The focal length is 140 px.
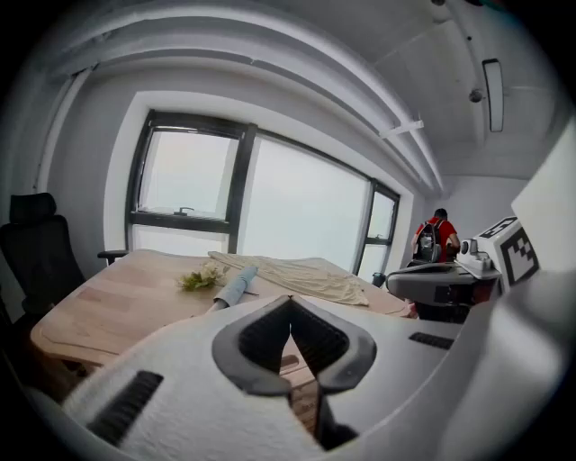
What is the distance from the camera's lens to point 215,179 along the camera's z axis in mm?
1032

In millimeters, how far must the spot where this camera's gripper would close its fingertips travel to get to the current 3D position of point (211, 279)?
522

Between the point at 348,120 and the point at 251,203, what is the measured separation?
119.5 centimetres

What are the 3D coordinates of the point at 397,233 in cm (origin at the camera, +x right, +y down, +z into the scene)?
(195.3, 7.8, 206.9)

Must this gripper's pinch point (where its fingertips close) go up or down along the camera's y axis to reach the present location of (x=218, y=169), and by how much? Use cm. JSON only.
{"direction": "up", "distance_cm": 56.0}

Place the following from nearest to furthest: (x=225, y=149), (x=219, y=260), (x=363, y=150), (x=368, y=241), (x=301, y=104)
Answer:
1. (x=219, y=260)
2. (x=301, y=104)
3. (x=225, y=149)
4. (x=363, y=150)
5. (x=368, y=241)

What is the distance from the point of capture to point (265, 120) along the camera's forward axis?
35.81 inches

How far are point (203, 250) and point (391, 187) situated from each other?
2.635m

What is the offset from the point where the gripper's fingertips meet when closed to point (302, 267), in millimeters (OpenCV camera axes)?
(82, 195, 740)

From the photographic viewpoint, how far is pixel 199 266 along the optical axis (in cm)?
62.0

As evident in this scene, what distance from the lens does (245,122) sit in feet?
3.122

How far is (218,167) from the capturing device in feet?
3.351

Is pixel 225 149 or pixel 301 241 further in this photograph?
pixel 301 241

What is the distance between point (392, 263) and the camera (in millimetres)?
2072

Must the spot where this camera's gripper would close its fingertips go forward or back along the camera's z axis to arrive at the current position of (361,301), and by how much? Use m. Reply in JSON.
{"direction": "forward", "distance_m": 0.424}

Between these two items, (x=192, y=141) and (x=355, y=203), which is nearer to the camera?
(x=192, y=141)

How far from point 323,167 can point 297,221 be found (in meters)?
0.685

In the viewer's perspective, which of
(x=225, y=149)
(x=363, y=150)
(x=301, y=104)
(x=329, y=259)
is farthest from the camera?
(x=329, y=259)

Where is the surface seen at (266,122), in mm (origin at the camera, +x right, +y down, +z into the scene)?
(-180, -882, 938)

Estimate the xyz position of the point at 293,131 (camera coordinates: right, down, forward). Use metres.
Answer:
(0.044, -0.854, 1.041)

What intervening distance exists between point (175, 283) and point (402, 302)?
1073 mm

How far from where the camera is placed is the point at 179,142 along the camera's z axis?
2.730ft

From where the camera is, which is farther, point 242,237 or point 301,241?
point 301,241

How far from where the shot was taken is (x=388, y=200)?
2028mm

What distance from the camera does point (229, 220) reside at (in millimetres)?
1047

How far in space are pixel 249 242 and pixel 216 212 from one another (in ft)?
1.304

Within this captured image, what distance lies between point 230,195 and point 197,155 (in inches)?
18.48
